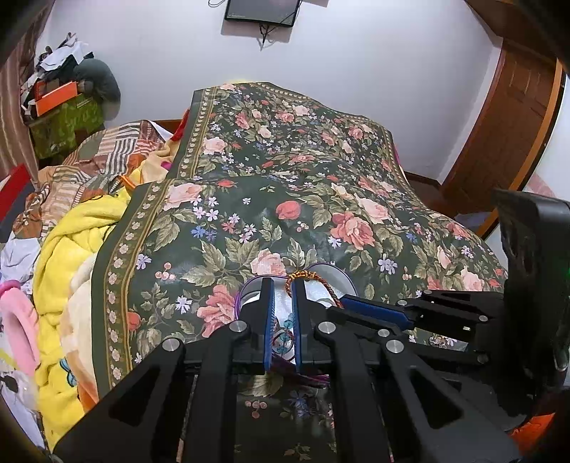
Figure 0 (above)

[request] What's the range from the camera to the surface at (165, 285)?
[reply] 165 mm
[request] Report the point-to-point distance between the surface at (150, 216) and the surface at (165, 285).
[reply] 98 mm
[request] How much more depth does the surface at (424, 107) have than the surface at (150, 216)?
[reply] 1133 mm
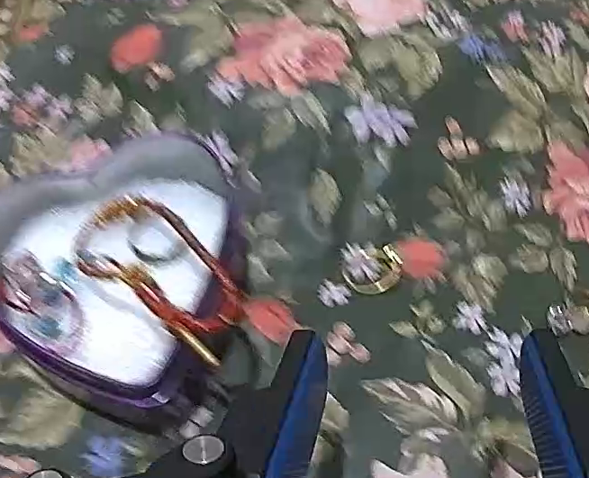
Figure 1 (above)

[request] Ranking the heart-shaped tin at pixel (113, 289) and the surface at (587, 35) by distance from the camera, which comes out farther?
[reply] the surface at (587, 35)
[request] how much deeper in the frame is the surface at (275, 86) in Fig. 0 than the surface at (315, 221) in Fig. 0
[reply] 430 mm
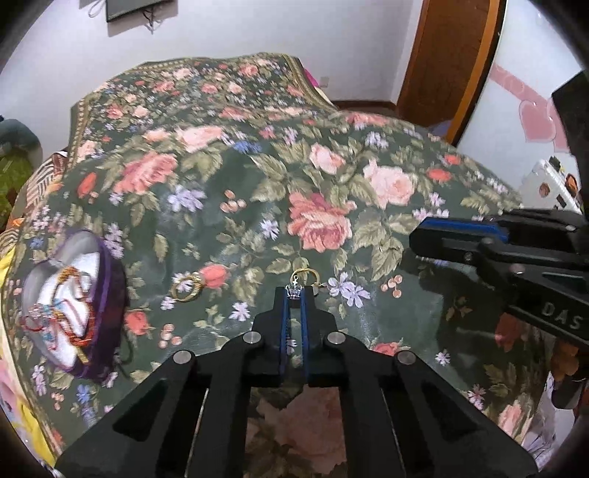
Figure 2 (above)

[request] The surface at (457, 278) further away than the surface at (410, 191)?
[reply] no
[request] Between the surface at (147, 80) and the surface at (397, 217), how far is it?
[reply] 713 mm
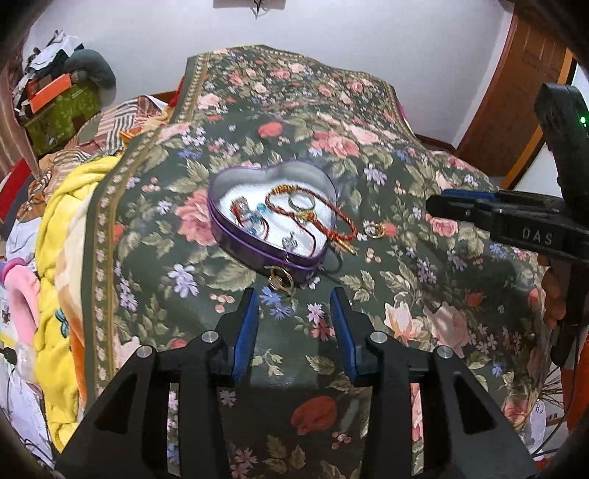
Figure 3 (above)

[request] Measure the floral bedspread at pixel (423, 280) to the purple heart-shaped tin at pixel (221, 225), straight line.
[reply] 177 mm
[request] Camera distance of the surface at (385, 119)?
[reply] 641 mm
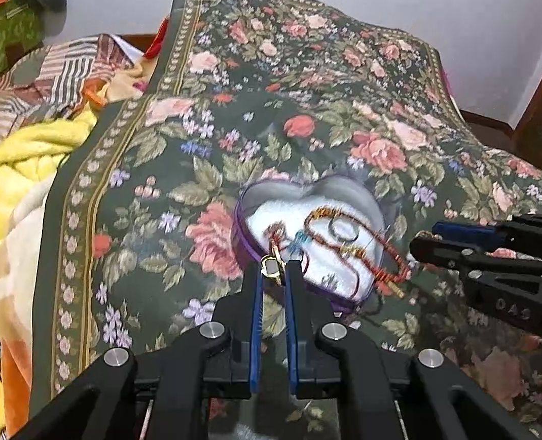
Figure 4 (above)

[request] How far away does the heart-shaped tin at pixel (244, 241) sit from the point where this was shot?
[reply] 180 mm
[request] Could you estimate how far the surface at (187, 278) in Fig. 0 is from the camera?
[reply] 177 mm
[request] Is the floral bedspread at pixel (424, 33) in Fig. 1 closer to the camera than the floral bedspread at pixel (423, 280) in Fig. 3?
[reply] no
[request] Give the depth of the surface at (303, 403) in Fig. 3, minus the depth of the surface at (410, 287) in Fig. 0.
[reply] -128 mm
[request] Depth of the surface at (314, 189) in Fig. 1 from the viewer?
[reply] 224 mm
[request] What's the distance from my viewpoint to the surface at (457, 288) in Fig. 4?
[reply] 216 mm
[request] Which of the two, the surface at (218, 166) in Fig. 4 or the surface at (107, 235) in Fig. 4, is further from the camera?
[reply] the surface at (218, 166) in Fig. 4
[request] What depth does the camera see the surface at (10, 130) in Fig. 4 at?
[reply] 462 mm
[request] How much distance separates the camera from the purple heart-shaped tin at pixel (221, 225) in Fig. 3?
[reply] 145 mm
